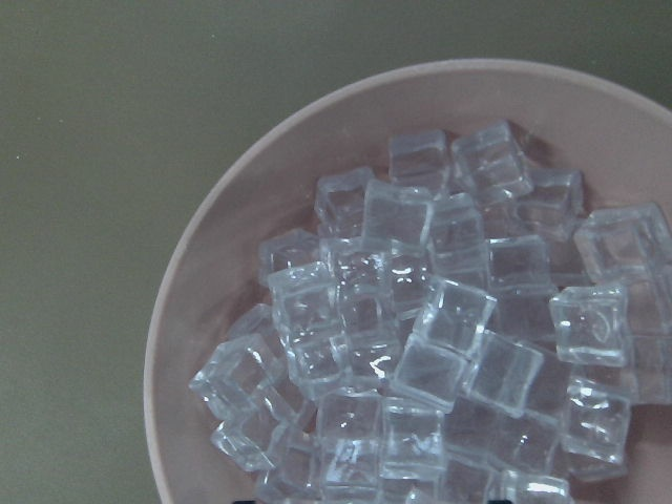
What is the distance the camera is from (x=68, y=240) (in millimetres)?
272

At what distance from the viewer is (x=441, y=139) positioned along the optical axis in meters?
0.180

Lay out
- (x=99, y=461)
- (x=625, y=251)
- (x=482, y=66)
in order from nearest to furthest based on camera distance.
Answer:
(x=482, y=66), (x=625, y=251), (x=99, y=461)

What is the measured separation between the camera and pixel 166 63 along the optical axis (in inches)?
10.58

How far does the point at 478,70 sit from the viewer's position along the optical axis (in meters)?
0.146

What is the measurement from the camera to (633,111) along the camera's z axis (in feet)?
0.460

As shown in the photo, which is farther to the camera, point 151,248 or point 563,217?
point 151,248

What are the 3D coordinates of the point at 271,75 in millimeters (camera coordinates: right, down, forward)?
(-34, -95, 259)

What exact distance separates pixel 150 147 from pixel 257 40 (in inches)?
3.23

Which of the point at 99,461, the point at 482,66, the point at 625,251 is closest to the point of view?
the point at 482,66

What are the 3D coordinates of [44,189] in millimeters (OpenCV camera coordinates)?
(-165, -37, 276)

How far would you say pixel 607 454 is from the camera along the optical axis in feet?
0.565

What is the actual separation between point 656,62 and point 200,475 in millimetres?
266

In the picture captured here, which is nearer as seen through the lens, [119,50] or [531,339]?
[531,339]

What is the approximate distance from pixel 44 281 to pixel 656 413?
0.299 meters

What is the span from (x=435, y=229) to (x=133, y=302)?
172mm

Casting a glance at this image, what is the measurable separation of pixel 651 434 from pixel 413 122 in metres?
0.145

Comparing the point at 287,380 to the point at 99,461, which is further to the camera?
the point at 99,461

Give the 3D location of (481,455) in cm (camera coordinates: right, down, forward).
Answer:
(5.3, 7.3, 17.9)

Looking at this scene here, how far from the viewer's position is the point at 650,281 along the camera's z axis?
16.9cm

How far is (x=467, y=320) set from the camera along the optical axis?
176mm

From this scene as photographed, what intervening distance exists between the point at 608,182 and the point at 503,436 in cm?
9.9

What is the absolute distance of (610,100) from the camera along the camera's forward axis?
0.462ft
